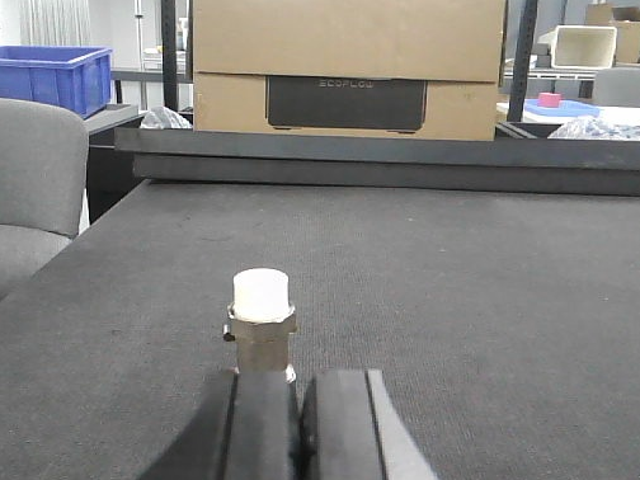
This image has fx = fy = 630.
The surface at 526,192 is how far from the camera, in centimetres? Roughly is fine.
94
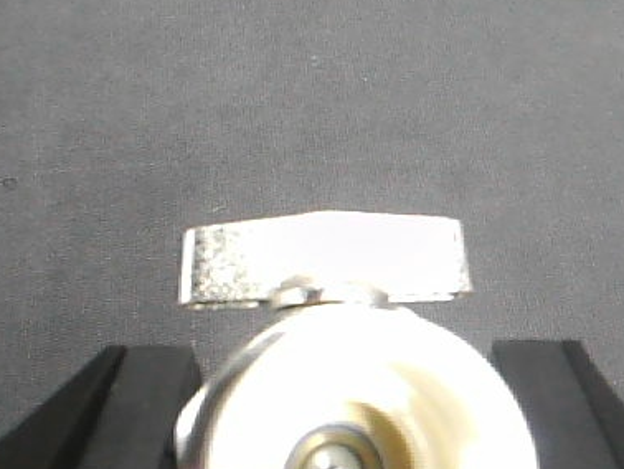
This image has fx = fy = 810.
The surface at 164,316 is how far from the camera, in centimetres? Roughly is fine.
49
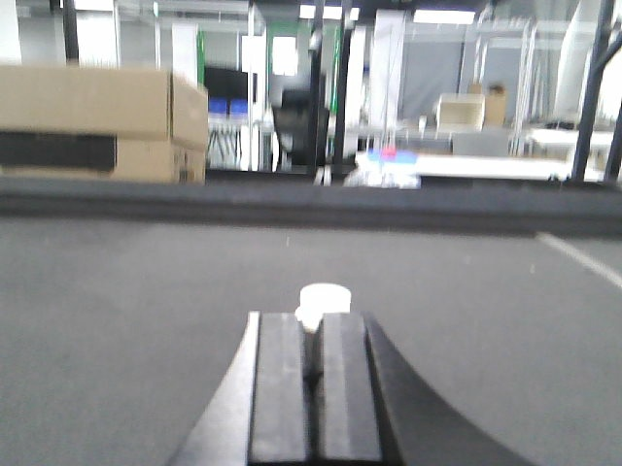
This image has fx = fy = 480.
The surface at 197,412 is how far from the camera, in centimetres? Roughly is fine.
39
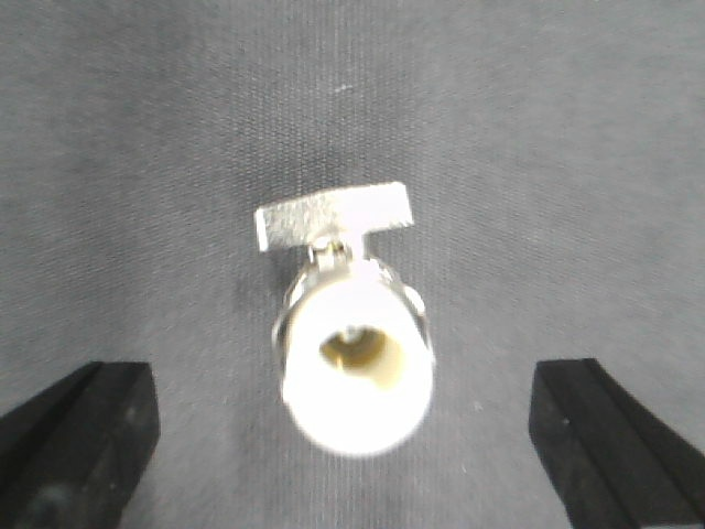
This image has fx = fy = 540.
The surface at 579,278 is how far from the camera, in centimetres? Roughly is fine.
22
